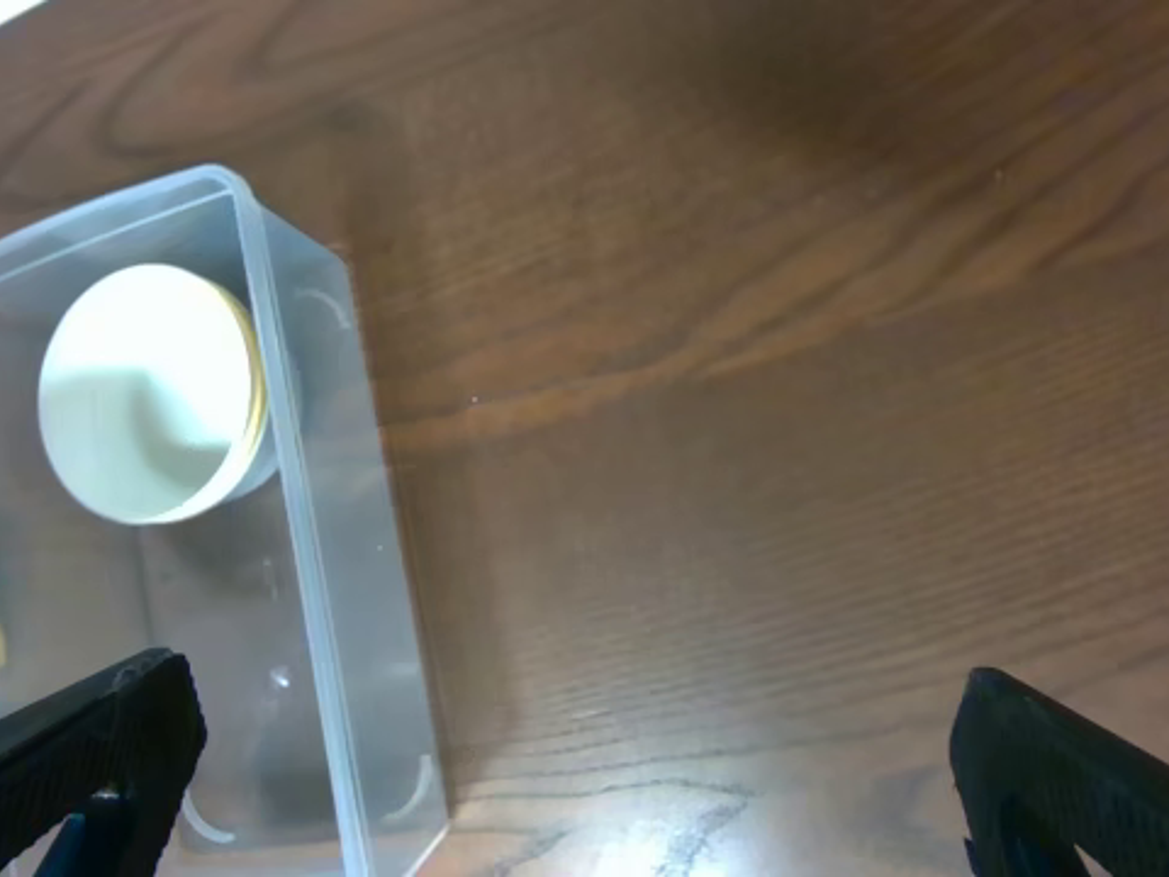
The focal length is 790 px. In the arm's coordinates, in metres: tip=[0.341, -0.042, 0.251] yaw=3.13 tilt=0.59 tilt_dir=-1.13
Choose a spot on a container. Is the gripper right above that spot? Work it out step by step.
Container: pixel (261, 585)
Spot straight below the gripper: (735, 572)
Gap right in the picture: about -0.240 m
Gap up in the picture: about -0.014 m
Picture right, in the arm's axes = (cos(yaw), sin(yaw)) = (cos(3.13), sin(3.13)) = (-1.000, 0.012)
Picture up, in the arm's axes = (-sin(yaw), cos(yaw)) = (-0.012, -1.000)
Move = gap right * picture right + gap up * picture up = -0.240 * (-1.000, 0.012) + (-0.014) * (-0.012, -1.000) = (0.240, 0.011) m
Target = tip + move = (0.341, -0.042) + (0.240, 0.011) = (0.581, -0.031) m
Distance to move = sqrt(0.240^2 + 0.011^2) = 0.240 m
Lined up (within 0.02 m)? 0.240 >= 0.02, so no
